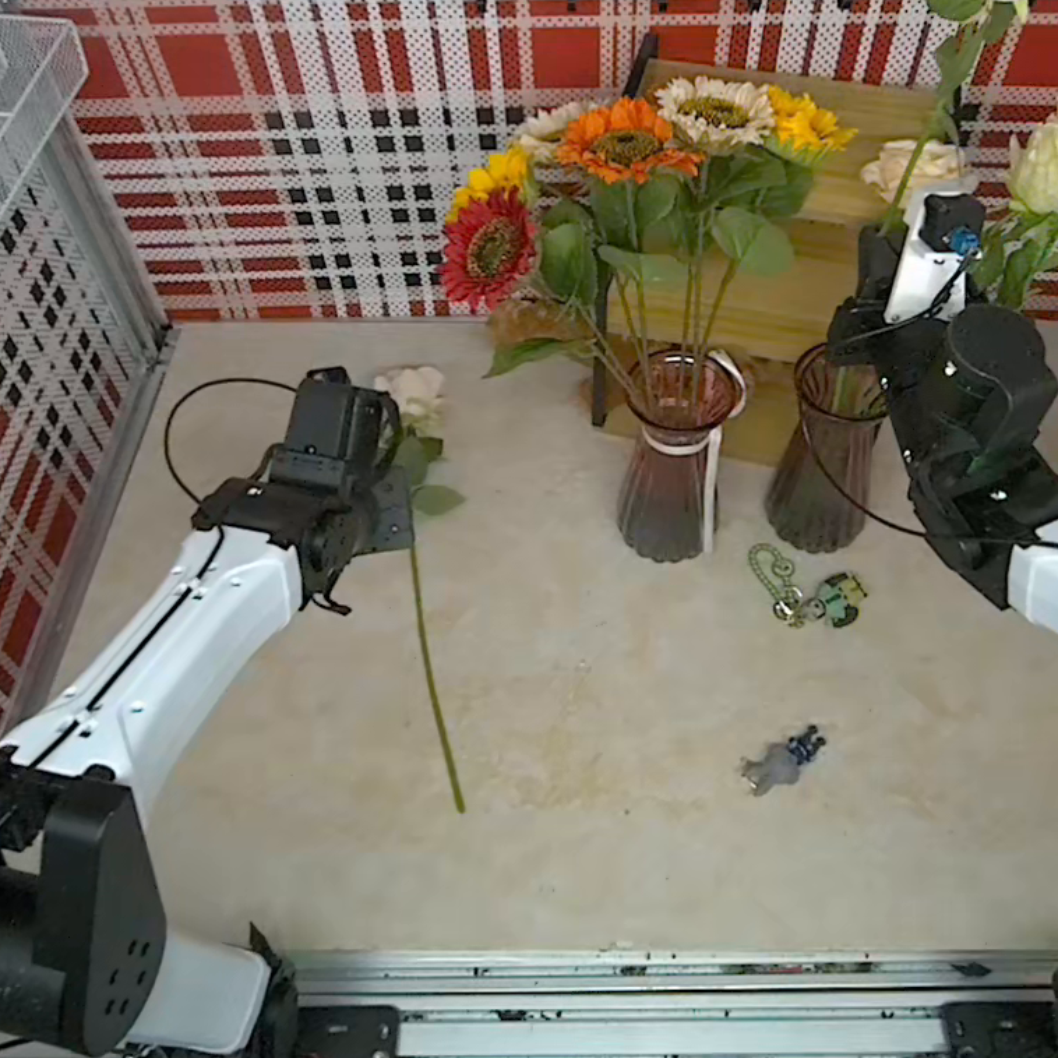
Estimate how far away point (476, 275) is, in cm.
72.4
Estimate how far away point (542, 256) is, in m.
0.716
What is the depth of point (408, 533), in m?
0.796
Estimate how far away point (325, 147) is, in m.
1.103
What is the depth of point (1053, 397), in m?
0.580
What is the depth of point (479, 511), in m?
1.081
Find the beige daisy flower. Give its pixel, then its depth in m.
(727, 120), 0.750 m
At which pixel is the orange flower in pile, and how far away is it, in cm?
(621, 145), 75.2 cm
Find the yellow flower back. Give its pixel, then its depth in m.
(510, 165), 0.754 m
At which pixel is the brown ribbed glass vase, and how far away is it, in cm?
(814, 504), 98.5 cm
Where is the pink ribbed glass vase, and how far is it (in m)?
(683, 399), 0.942 m
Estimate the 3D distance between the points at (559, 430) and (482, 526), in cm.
15.2
